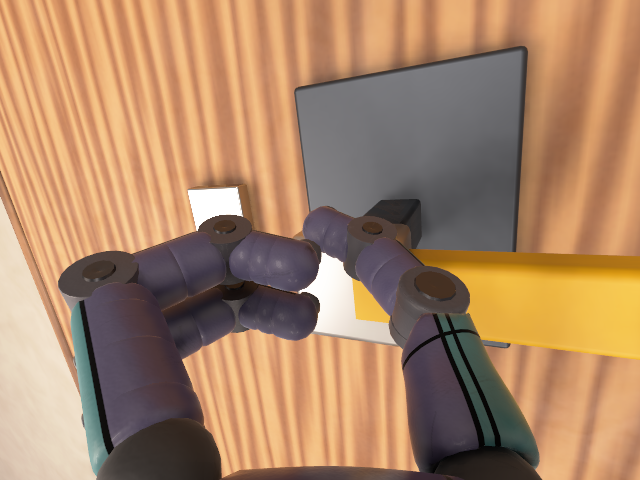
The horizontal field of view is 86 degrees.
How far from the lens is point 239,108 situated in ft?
0.958

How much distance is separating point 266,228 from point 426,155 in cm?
15.8

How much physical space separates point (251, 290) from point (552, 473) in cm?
34.5

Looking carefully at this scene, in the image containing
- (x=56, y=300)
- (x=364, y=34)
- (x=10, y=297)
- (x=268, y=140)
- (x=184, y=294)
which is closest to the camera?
(x=184, y=294)

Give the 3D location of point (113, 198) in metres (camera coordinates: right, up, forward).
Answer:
(-0.236, 0.047, 0.394)

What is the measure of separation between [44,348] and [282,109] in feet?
10.318

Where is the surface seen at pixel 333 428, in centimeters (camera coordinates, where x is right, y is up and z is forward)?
(1.4, -20.3, 37.1)

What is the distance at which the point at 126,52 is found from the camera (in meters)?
0.321

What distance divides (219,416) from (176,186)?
301 mm

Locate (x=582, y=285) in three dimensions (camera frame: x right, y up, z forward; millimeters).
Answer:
(84, -15, 111)

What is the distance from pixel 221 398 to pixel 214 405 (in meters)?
0.022

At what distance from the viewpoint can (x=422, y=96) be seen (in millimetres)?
220

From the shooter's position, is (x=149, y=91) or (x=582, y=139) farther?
(x=149, y=91)

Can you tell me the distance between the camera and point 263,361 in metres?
0.381

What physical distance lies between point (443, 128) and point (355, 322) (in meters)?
0.143

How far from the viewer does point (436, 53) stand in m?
0.222

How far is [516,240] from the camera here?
0.744ft

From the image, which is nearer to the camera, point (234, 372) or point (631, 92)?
point (631, 92)

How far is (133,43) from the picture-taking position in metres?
0.314

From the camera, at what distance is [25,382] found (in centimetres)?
288.9

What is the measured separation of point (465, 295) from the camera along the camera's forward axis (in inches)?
2.55

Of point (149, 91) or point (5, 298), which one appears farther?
point (5, 298)

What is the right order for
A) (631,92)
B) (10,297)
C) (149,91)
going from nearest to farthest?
1. (631,92)
2. (149,91)
3. (10,297)
